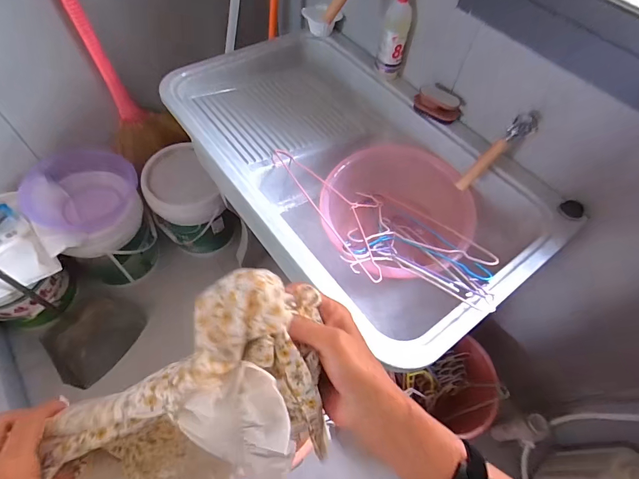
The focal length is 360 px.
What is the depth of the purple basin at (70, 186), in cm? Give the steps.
Opposite edges: (17, 191), (137, 191)
Real span: about 39.3 cm
Apparent span = 137 - 17 = 120 px
Depth = focal length * real span / apparent span = 360 * 39.3 / 120 = 117.9 cm
